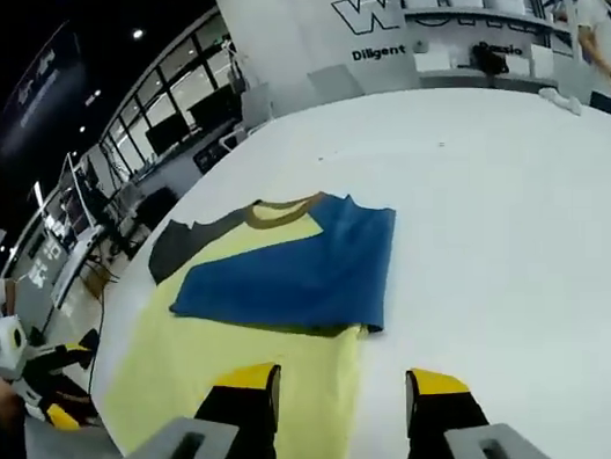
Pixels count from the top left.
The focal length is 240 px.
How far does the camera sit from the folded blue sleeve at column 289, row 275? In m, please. About 0.252 m.
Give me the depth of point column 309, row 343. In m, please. About 0.188 m.
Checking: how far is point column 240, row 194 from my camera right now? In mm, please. About 497 mm.
